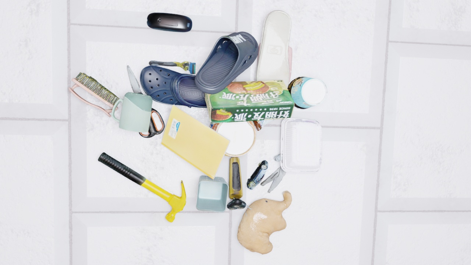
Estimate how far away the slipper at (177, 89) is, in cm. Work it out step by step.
Opposite edges: (140, 79), (204, 96)
Actual size across the line of sight ~ 19.8 cm
Size in the image = sqrt((204 - 140)**2 + (96 - 79)**2) = 66 px
Focal length ~ 340 px
Depth = focal length * actual size / size in the image = 340 * 19.8 / 66 = 102.0 cm
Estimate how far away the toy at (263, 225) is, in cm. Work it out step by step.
Opposite edges: (287, 191), (250, 251)
Actual size across the line of sight ~ 22.6 cm
Size in the image = sqrt((287 - 250)**2 + (251 - 191)**2) = 70 px
Depth = focal length * actual size / size in the image = 340 * 22.6 / 70 = 109.8 cm
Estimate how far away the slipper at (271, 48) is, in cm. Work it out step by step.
Opposite edges: (279, 10), (273, 80)
Actual size across the line of sight ~ 21.7 cm
Size in the image = sqrt((279 - 273)**2 + (80 - 10)**2) = 70 px
Depth = focal length * actual size / size in the image = 340 * 21.7 / 70 = 105.4 cm
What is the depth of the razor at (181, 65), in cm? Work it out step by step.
Opposite edges: (149, 62), (195, 69)
Actual size across the line of sight ~ 14.4 cm
Size in the image = sqrt((195 - 149)**2 + (69 - 62)**2) = 47 px
Depth = focal length * actual size / size in the image = 340 * 14.4 / 47 = 104.2 cm
